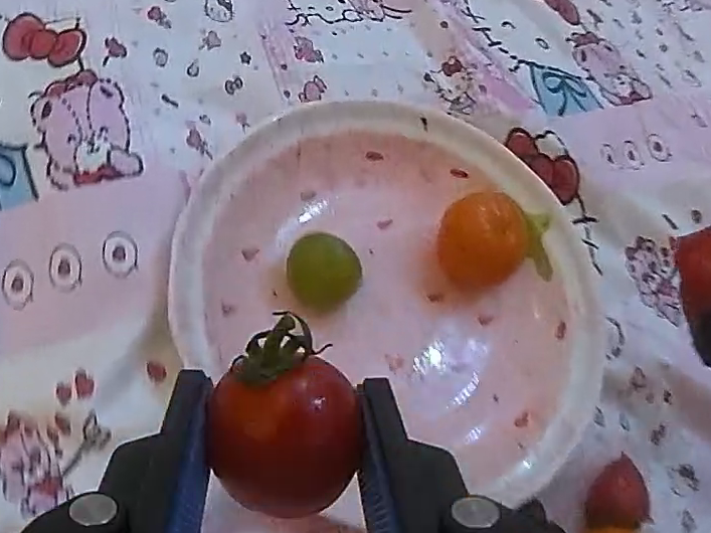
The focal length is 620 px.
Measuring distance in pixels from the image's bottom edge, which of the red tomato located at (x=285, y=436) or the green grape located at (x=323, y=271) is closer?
The red tomato.

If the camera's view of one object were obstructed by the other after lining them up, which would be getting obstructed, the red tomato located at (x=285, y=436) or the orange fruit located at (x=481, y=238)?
The orange fruit.

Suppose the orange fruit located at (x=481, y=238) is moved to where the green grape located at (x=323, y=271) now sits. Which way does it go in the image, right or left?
Left.

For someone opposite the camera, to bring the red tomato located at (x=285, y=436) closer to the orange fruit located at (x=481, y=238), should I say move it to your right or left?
Left.

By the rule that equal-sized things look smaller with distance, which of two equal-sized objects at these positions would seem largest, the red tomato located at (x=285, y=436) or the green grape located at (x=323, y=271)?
The red tomato.

